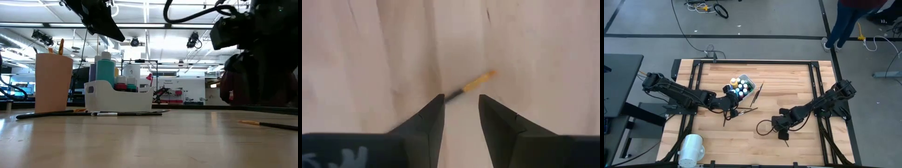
[request] Please estimate how far the dark-handled brush @ 475,84 lies ahead of the gripper tips along its pointing axis.
1. 0.02 metres
2. 0.04 metres
[reply] 2. 0.04 metres
[request] Camera view: the dark-handled brush @ 475,84 left or right of the gripper?
1. right
2. left
[reply] 1. right
